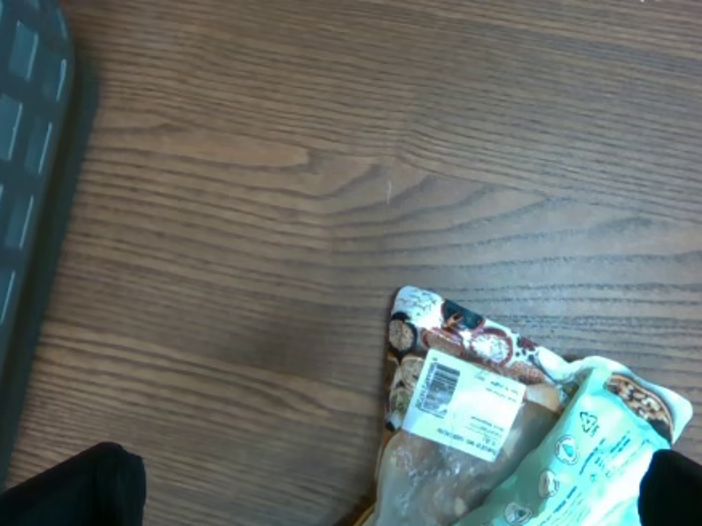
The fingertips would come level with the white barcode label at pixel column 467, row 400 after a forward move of 12.3 centimetres.
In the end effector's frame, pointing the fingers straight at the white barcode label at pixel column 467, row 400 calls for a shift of 3.8 centimetres right and 7.9 centimetres down.
